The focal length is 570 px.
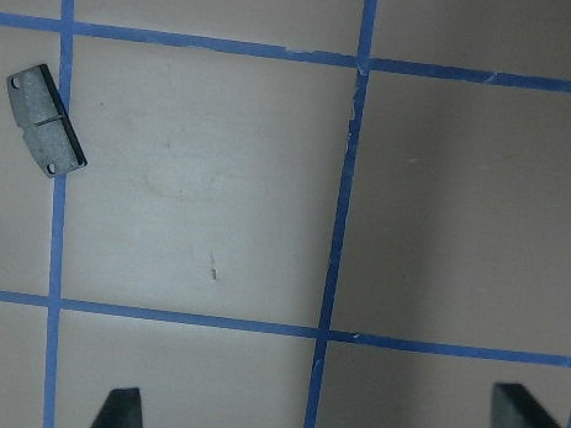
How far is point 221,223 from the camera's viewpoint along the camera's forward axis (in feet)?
1.606

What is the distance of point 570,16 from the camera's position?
451mm

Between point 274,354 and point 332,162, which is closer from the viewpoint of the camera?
point 332,162

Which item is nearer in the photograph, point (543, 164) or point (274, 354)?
point (543, 164)

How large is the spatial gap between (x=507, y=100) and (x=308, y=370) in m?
0.289

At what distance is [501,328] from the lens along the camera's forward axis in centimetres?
51.6

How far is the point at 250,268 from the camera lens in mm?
500

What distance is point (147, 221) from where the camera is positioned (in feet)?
1.601

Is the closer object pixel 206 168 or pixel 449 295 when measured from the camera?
pixel 206 168

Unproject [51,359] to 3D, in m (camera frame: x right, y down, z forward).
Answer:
(-0.213, 0.132, 0.519)

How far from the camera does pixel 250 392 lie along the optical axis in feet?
1.736

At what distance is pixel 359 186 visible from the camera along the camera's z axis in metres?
0.483

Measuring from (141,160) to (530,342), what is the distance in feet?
1.236

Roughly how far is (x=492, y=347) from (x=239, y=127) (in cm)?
29.7

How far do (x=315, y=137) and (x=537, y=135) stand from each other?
18.2 cm

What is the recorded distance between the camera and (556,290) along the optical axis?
508mm

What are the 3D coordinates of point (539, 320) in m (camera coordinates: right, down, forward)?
(0.224, 0.093, 0.515)

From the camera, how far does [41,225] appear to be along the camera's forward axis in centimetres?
48.8

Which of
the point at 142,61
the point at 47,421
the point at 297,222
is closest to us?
the point at 142,61

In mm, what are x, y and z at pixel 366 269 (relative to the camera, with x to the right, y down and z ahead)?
(71, 48, 501)

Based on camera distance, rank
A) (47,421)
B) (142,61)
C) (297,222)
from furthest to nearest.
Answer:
(47,421), (297,222), (142,61)

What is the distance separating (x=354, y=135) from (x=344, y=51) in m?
0.068

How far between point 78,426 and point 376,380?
0.280m
